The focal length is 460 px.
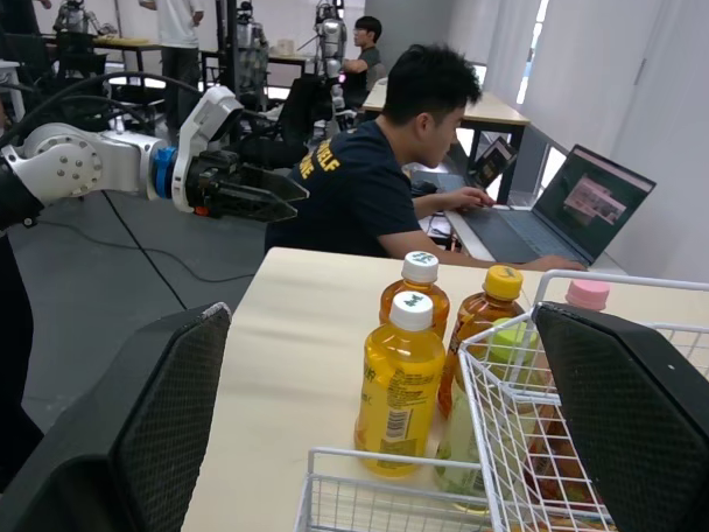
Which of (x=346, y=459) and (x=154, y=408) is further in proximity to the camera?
(x=346, y=459)

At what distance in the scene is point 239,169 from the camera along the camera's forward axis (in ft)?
1.418

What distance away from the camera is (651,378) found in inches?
2.64

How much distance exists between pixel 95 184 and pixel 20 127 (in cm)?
7.8

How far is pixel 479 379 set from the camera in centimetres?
24.4

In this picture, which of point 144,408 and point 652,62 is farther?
point 652,62

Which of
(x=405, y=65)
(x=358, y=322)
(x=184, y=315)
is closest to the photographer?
(x=184, y=315)

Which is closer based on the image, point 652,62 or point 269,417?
point 269,417

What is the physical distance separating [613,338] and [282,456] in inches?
14.23

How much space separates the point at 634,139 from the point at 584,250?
410 millimetres

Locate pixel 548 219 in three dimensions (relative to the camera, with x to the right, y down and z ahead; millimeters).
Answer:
(532, -126, 1253)

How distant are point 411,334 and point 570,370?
0.797ft

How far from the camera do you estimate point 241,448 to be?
0.390 meters

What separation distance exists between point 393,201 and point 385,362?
2.047ft

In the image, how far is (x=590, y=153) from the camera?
46.44 inches

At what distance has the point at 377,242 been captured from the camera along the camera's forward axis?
0.956m

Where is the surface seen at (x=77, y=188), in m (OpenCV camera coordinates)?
(-0.244, -0.068, 0.398)

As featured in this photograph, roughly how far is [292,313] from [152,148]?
25.8 centimetres

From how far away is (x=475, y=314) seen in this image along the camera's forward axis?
0.387 metres

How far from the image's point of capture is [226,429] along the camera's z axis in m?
0.405

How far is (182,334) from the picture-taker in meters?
0.075

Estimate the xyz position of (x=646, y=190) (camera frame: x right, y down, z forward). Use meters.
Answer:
(0.636, -0.164, 0.990)

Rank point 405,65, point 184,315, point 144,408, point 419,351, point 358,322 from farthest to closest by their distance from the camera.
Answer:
point 405,65, point 358,322, point 419,351, point 184,315, point 144,408
